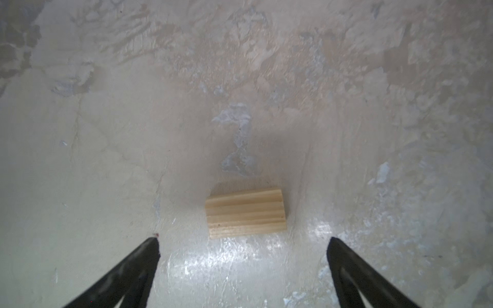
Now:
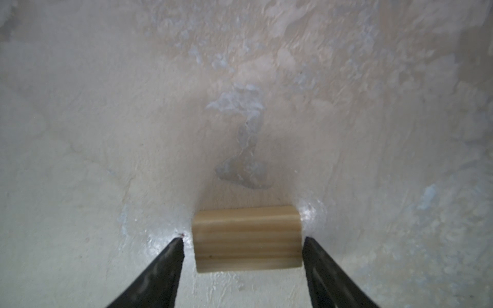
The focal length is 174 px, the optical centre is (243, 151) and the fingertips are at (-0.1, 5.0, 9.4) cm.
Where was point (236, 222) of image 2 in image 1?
[236, 197]
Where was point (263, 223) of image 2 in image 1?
[255, 197]
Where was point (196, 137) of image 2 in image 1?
[205, 142]
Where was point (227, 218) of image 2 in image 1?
[229, 196]
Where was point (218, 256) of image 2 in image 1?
[224, 224]
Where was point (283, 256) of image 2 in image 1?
[272, 222]
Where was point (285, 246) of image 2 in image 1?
[272, 213]
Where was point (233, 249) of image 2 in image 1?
[235, 217]
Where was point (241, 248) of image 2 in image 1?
[240, 216]
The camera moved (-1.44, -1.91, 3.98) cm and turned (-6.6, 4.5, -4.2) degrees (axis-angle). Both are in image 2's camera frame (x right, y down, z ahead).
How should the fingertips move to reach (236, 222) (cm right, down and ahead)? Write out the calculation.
Match in image 1: (236, 197)
Lens distortion: small
Without the rotation = (236, 197) rotated by (6.6, -4.5, 4.2) degrees = (220, 175)
Shift in y = 175 - 222 = -47 px
Pixels from centre = 175 - 151 = 24 px
Depth = (focal length · move down - pixels from centre · move ahead) / shift = (174 · (-1.91) - 24 · 3.98) / (-47) = (-332.34 - 95.52) / (-47) = -427.86 / (-47) = 9.1 cm
Right of the camera ≈ -0.4 cm
Down from the camera ≈ 3.5 cm
From the fingertips = (right, down, depth) - fingertips = (-0.4, 3.5, 9.1) - (-0.1, 5.0, 9.4) = (-0.3, -1.5, -0.3) cm
Between the fingers? maybe
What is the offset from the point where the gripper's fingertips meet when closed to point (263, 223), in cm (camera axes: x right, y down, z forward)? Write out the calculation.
Match in image 1: (255, 197)
Lens distortion: small
Without the rotation = (255, 197) rotated by (6.6, -4.5, 4.2) degrees = (239, 176)
Shift in y = 176 - 223 = -47 px
Pixels from centre = 176 - 151 = 25 px
Depth = (focal length · move down - pixels from centre · move ahead) / shift = (174 · (-1.91) - 25 · 3.98) / (-47) = (-332.34 - 99.5) / (-47) = -431.84 / (-47) = 9.2 cm
Right of the camera ≈ 1.1 cm
Down from the camera ≈ 3.6 cm
From the fingertips = (right, down, depth) - fingertips = (1.1, 3.6, 9.2) - (-0.1, 5.0, 9.4) = (1.2, -1.4, -0.2) cm
Between the fingers? maybe
